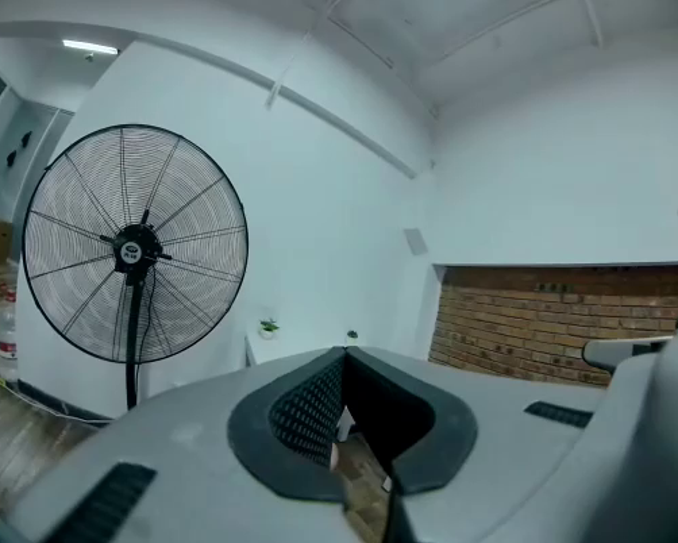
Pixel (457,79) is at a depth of 118 centimeters.
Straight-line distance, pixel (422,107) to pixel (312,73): 114 centimeters.
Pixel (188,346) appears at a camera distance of 59 centimeters.
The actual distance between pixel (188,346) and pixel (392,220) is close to 137 centimeters.
